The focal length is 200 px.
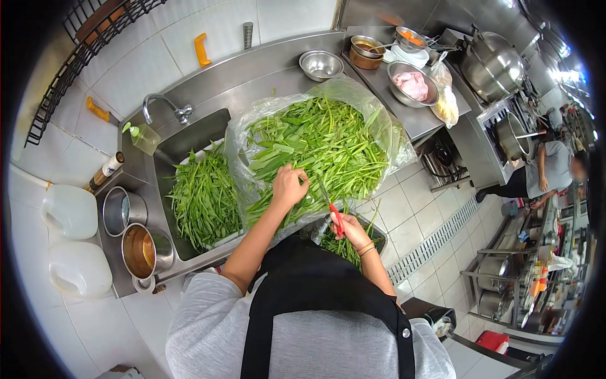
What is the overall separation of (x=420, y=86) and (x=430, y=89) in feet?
0.225

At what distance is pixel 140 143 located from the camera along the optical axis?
1.589 feet

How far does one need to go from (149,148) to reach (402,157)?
3.015 feet

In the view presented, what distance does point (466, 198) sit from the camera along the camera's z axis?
1.528 meters

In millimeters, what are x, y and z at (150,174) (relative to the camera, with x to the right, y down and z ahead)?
(-593, -58, 556)

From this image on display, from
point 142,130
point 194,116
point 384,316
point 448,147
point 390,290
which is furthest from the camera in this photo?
point 448,147

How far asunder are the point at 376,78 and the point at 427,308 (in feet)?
4.808

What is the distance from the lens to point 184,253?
565 millimetres

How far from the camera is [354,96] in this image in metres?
0.556

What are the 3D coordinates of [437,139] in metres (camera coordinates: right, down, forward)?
(1.168, -0.454, 1.416)

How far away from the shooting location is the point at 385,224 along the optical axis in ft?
4.652

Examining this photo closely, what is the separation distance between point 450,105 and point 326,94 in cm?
52.5

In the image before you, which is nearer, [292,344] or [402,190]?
[292,344]

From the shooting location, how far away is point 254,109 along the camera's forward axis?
22.88 inches

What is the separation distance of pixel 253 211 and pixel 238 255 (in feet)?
0.640

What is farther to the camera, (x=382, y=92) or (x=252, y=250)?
(x=382, y=92)

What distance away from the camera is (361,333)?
18.7 centimetres

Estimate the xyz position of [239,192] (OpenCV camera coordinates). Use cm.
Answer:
(-22.7, 1.0, 62.9)

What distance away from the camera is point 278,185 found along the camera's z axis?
466 millimetres

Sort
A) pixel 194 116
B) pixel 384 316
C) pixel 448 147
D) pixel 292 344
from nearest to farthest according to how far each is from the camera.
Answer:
1. pixel 292 344
2. pixel 384 316
3. pixel 194 116
4. pixel 448 147

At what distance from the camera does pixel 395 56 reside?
697 millimetres

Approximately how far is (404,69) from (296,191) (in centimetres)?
64.5

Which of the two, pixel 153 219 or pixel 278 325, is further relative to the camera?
pixel 153 219
